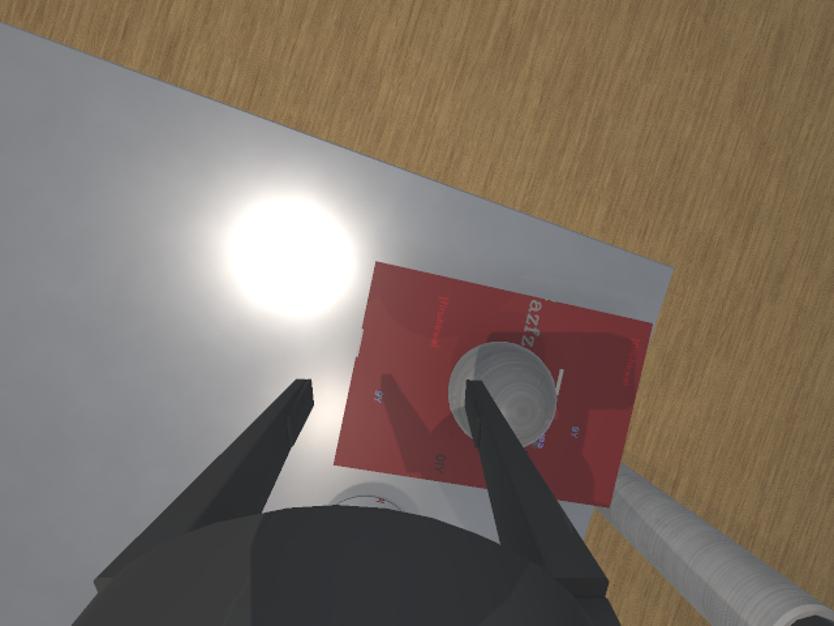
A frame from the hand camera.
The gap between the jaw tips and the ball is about 7.3 cm.
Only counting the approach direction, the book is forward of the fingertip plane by 9.2 cm.
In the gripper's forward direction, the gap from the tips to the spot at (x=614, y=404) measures 9.4 cm.
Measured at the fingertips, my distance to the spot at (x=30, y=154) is 31.8 cm.
